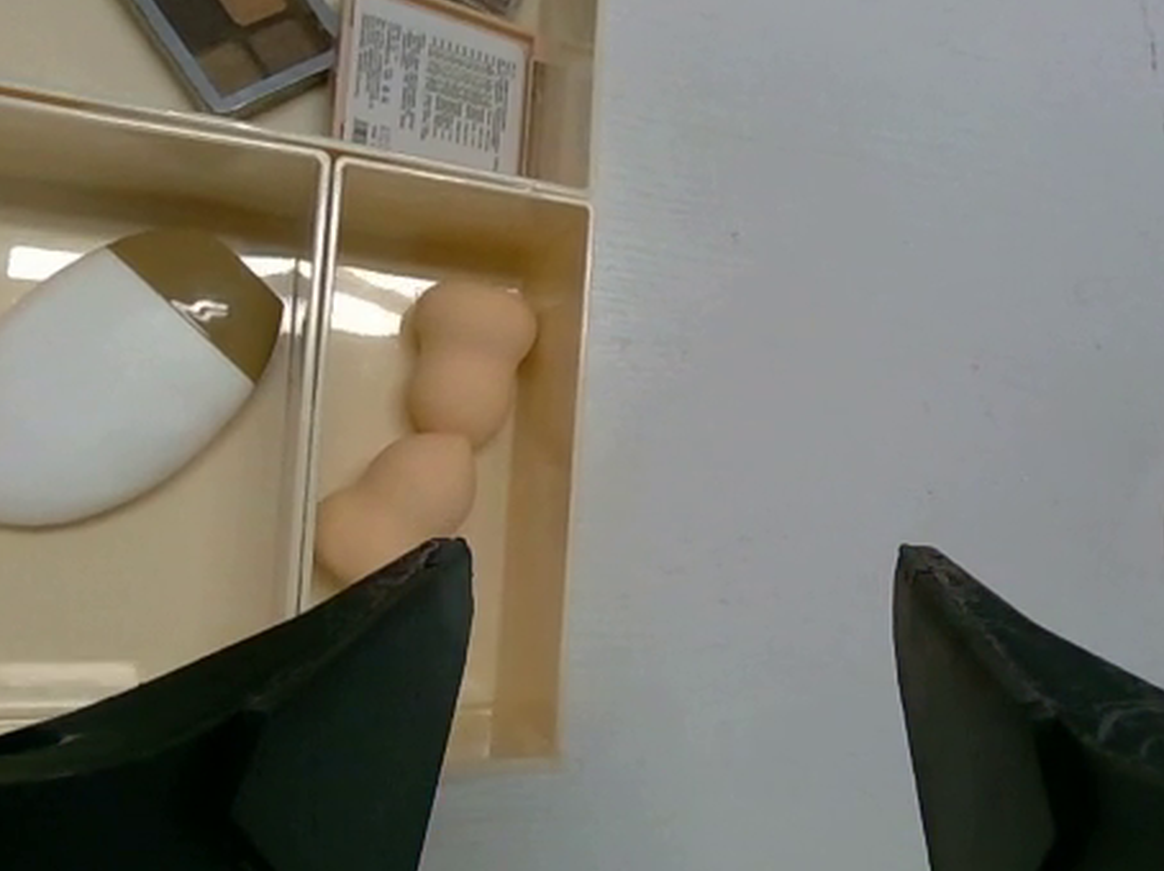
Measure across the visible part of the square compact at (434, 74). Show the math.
True size ≈ 6.4 cm
Opposite edges: (336, 55), (530, 93)
Size in pixels = √((530 - 336)² + (93 - 55)²) = 198 px
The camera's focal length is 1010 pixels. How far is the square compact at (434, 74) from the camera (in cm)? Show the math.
Depth = focal length × true size / size in pixels = 1010 × 6.4 / 198 = 32.6 cm
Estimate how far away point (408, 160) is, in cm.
27.6
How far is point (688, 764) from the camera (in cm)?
38.3
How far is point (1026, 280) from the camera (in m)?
0.467
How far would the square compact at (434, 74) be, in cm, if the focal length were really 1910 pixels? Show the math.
Depth = focal length × true size / size in pixels = 1910 × 6.4 / 198 = 61.7 cm
